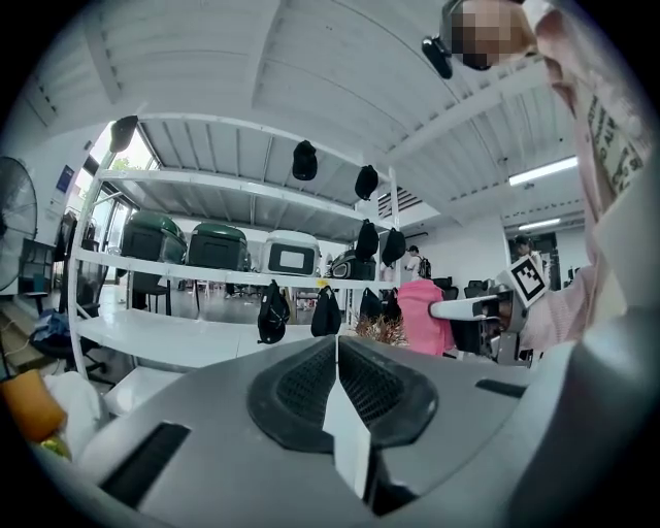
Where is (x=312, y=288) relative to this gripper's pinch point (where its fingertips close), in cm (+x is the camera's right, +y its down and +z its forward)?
(-10.3, 8.0, 63.7)

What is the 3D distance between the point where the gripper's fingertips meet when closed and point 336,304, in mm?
671

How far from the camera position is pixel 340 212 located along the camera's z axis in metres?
0.871

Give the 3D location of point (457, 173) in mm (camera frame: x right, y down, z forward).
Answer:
(2139, -1500, 2043)

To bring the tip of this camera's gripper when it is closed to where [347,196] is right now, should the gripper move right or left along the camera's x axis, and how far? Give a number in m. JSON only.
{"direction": "right", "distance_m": 0.132}

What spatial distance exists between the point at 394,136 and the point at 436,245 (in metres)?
3.377

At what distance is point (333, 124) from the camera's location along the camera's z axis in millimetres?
1570

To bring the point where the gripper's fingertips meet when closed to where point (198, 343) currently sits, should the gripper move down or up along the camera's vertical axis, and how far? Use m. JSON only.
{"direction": "down", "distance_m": 0.365}

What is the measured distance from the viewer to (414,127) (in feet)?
4.743

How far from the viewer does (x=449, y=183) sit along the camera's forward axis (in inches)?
91.76

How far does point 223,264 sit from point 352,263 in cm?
79.6

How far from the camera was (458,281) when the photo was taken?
3375 mm

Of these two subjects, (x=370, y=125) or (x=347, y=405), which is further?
(x=370, y=125)

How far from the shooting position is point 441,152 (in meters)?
1.712

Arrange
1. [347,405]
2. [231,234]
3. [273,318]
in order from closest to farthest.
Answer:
[347,405] < [273,318] < [231,234]

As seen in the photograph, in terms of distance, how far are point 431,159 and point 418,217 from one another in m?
2.011

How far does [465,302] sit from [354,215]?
815mm

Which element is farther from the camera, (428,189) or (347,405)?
(428,189)

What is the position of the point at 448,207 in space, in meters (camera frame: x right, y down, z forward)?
(2.586, -1.194, 2.930)

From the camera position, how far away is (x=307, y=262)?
0.815 metres

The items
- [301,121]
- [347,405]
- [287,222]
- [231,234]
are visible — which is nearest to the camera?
[347,405]

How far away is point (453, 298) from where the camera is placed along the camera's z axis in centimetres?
187.7

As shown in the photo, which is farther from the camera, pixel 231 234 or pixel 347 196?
pixel 347 196

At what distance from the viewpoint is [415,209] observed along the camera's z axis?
3.819 meters

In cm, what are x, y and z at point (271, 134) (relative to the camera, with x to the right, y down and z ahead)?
(-35.4, -73.8, 72.7)

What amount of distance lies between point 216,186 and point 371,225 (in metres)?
0.833

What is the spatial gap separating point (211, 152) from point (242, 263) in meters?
0.882
